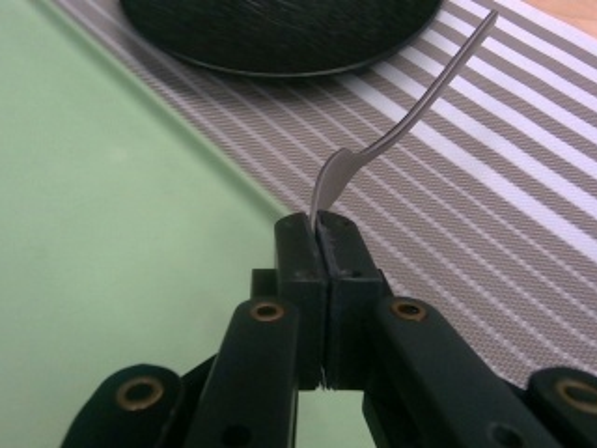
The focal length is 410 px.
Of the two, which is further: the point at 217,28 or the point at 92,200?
the point at 217,28

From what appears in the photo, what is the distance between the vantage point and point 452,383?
0.06 m

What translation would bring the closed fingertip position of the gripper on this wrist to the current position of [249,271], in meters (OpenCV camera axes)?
(-0.024, 0.013, 0.066)

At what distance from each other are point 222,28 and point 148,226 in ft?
0.44

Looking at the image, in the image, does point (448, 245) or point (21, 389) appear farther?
point (448, 245)

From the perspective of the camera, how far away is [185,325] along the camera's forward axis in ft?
0.55

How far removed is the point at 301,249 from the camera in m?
0.09

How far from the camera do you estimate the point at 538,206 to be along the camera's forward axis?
211 mm

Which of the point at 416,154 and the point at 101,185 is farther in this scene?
the point at 416,154

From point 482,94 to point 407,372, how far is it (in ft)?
0.75

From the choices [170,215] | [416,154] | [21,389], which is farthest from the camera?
[416,154]

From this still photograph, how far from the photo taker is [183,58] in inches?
8.80

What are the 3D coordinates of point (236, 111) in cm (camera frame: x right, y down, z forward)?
(-3.5, -6.3, 22.5)

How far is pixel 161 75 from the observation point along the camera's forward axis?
233 mm

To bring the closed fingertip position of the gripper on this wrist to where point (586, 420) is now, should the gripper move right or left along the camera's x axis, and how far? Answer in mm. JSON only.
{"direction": "right", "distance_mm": 35}

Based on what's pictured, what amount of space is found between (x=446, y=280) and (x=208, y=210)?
115 millimetres

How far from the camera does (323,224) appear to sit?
0.11m

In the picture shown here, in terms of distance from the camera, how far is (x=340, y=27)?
0.25m

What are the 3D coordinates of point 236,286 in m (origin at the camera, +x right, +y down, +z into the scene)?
(-0.027, 0.027, 0.175)

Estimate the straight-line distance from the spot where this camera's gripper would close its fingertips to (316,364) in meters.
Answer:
0.04

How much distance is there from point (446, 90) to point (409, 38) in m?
0.04

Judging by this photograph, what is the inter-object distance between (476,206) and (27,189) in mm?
224

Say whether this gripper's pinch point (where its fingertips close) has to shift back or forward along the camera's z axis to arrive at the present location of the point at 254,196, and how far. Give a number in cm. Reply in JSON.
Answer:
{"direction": "forward", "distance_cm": 8.1}

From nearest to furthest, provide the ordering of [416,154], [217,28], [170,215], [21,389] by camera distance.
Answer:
[21,389], [170,215], [416,154], [217,28]

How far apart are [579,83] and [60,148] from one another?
0.30 m

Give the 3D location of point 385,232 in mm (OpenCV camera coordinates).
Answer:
(41, 4, 196)

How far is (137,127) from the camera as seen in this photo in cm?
21.2
